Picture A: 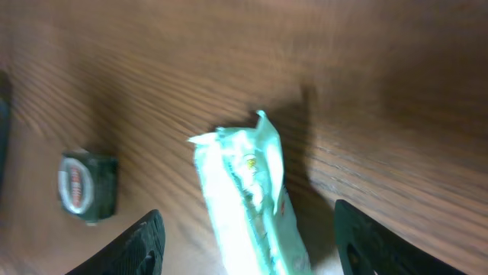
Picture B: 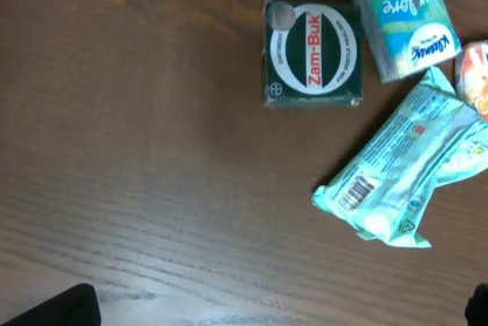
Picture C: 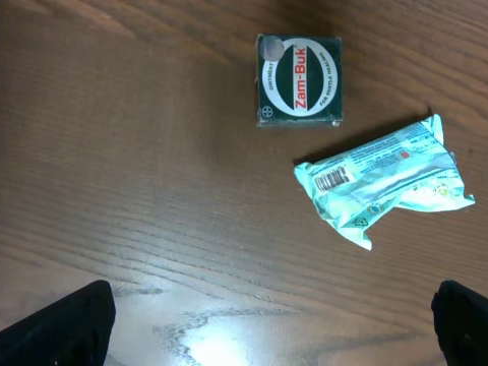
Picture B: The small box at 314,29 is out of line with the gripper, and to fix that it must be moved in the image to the left.
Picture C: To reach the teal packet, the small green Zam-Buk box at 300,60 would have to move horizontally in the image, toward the right.
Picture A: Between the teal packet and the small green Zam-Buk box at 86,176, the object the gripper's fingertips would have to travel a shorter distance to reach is the teal packet.
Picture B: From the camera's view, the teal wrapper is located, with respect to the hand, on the right.
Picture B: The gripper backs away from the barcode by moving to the left.
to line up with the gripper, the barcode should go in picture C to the left.
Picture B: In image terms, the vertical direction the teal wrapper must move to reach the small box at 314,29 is up.
